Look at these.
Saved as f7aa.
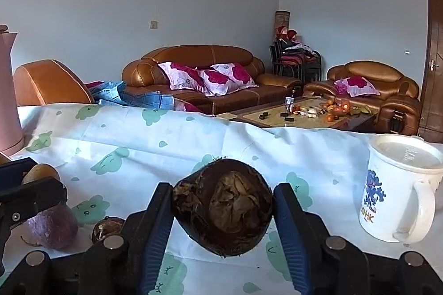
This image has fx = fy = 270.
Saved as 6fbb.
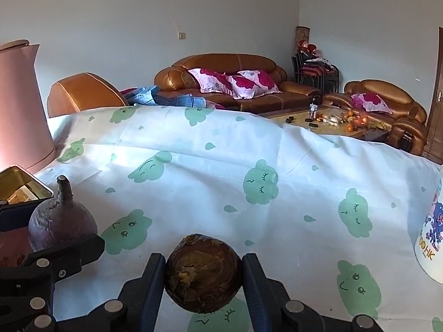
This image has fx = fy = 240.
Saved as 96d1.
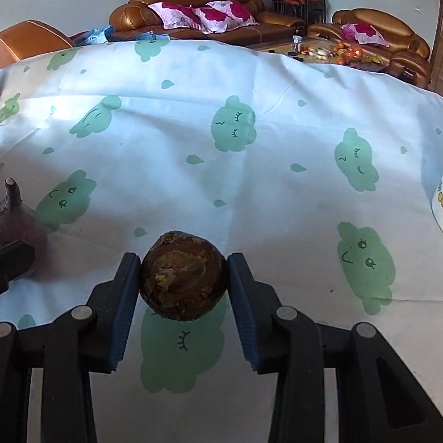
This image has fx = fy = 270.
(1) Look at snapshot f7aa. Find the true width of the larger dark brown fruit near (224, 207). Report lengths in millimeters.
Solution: 40 mm
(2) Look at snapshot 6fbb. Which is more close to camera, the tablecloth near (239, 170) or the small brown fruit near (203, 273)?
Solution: The small brown fruit
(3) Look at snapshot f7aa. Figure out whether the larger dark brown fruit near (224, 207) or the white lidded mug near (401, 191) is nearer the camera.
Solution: The larger dark brown fruit
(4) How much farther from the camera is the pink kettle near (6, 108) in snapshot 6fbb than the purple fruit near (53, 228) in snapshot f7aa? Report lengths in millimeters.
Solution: 71 mm
